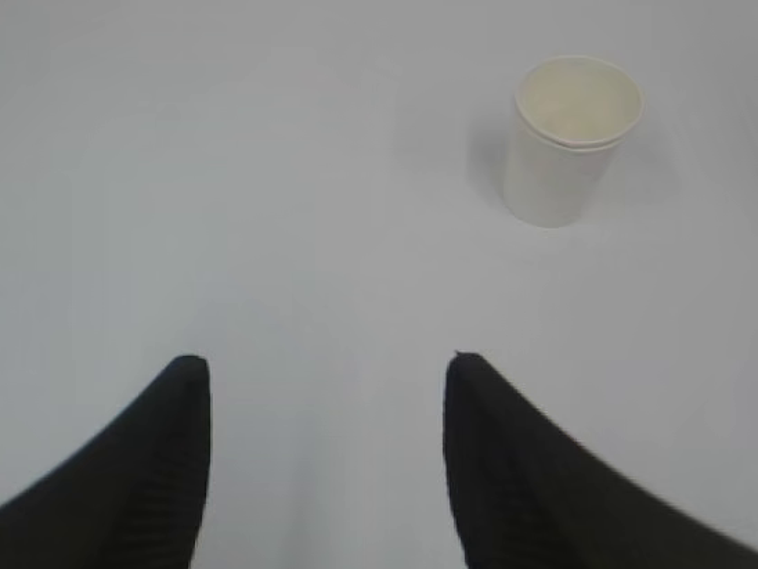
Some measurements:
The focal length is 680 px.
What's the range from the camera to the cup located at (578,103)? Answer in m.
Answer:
0.42 m
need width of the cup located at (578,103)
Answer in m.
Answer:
0.06 m
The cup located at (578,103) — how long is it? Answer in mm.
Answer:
103 mm
